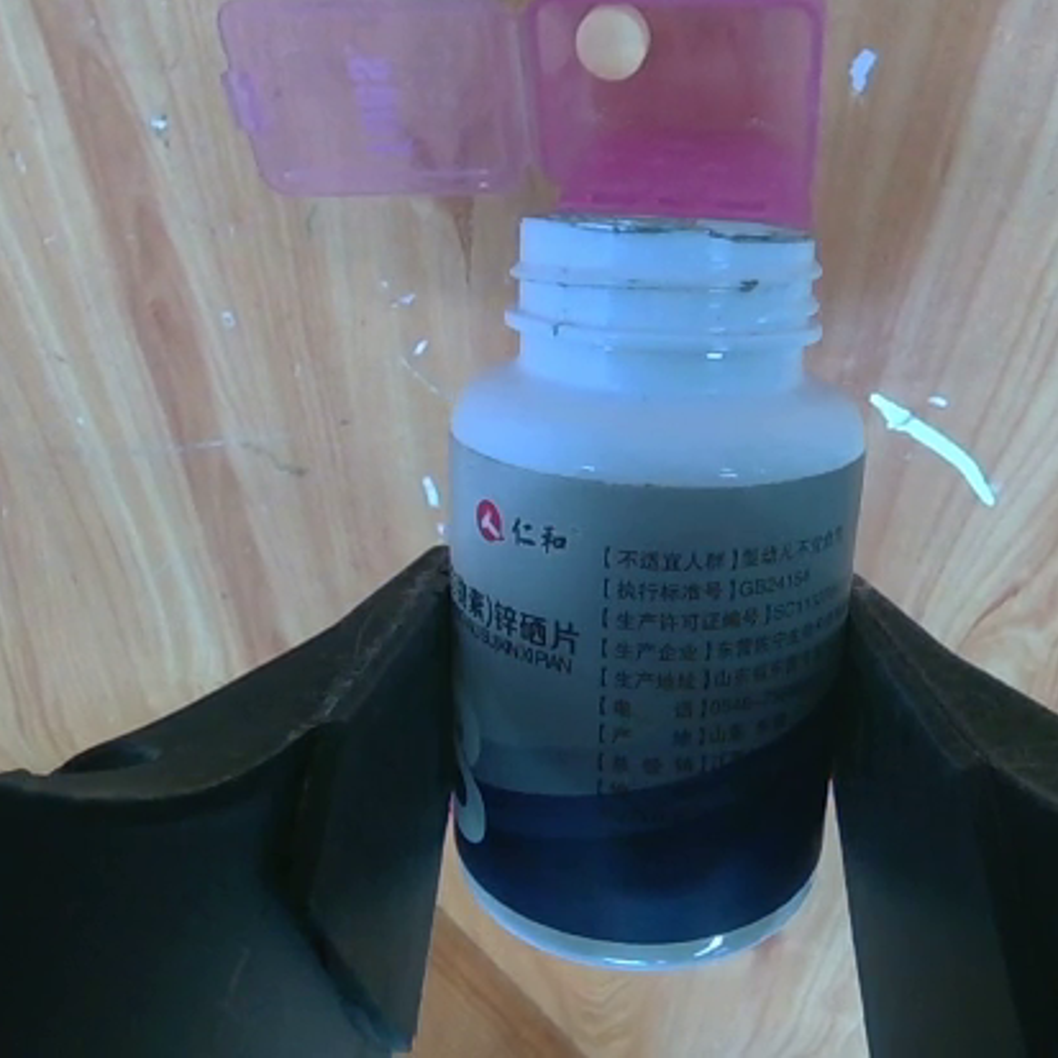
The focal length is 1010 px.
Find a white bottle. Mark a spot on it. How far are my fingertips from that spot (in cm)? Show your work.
Where the fingertips would meet: pixel (648, 577), depth ≈ 14.9 cm
White bottle: pixel (657, 475), depth ≈ 10.1 cm
Ahead = object depth − fingertip depth = 10.1 − 14.9 = -4.8 cm
Right of the fingertips ≈ 0.1 cm
Down from the fingertips ≈ -1.6 cm
Total distance = √(ahead² + right² + down²) = √((-4.8)² + 0.1² + (-1.6)²) = 5.1 cm
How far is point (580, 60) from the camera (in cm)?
14.2
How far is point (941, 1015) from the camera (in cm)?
8.3
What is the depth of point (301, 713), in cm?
8.5
